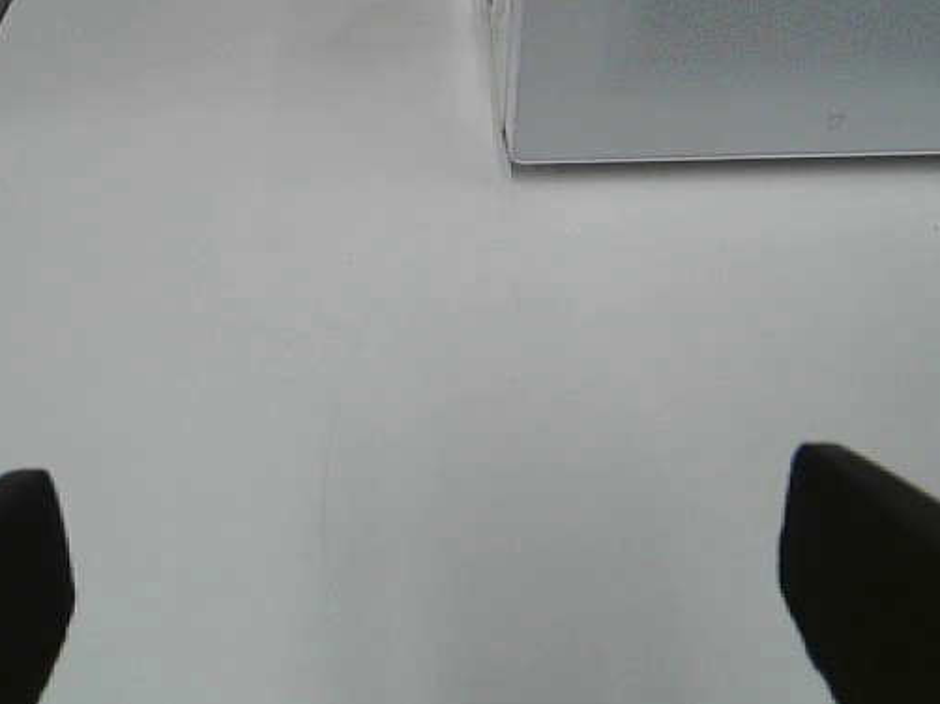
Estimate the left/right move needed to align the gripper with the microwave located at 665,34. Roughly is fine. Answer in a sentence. Seen from the wrist camera, the microwave located at 665,34 is offset from the fingertips by 12 centimeters to the right.
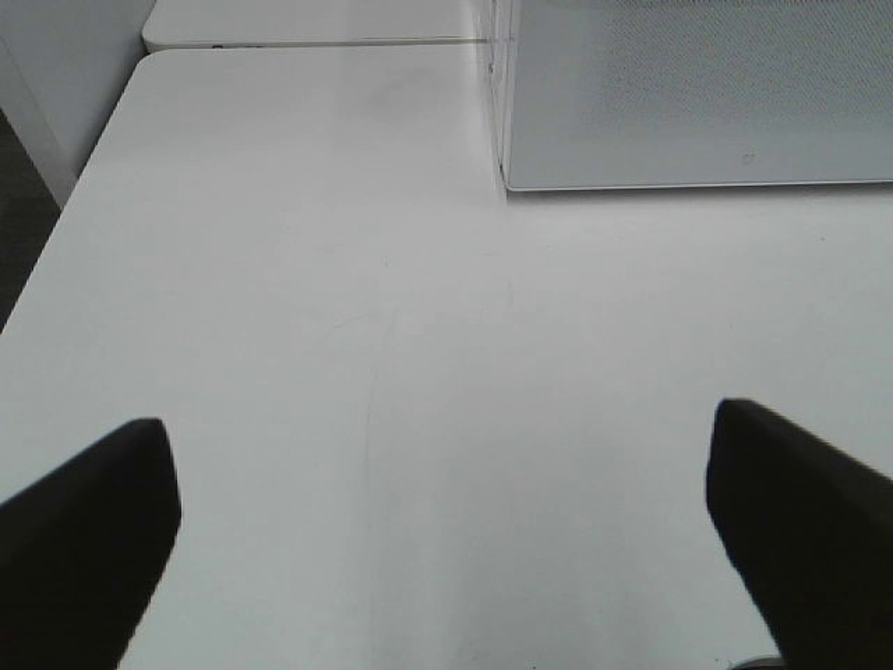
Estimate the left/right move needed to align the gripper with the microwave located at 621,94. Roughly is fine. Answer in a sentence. Seen from the wrist camera, the microwave located at 621,94 is offset from the fingertips by 12 centimeters to the right.
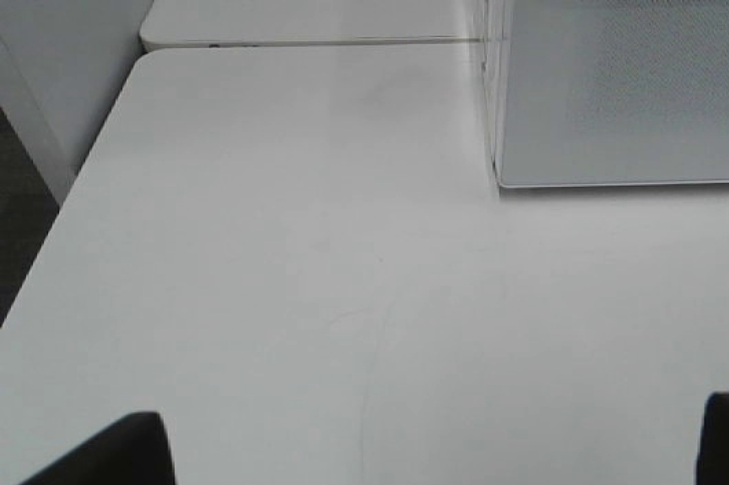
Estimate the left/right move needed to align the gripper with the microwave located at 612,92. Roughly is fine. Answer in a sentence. Seen from the wrist camera, the microwave located at 612,92 is offset from the fingertips by 12 centimeters to the right.
